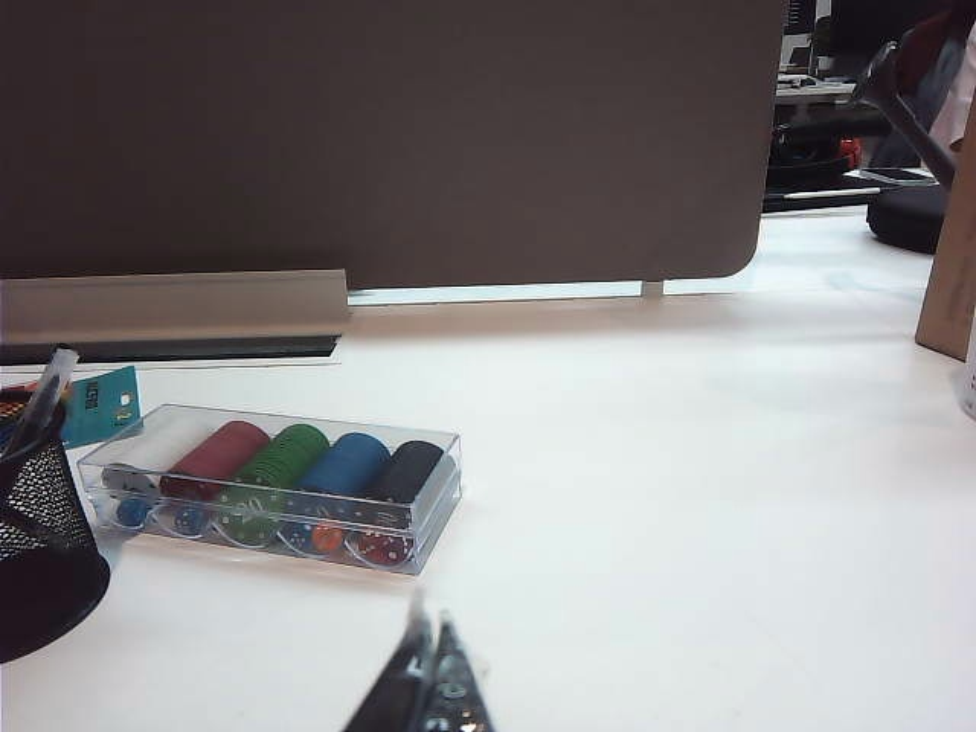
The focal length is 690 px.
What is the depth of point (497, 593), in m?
0.345
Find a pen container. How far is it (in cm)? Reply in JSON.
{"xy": [40, 532], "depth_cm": 31.6}
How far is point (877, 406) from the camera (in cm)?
50.5
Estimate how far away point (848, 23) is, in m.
3.522
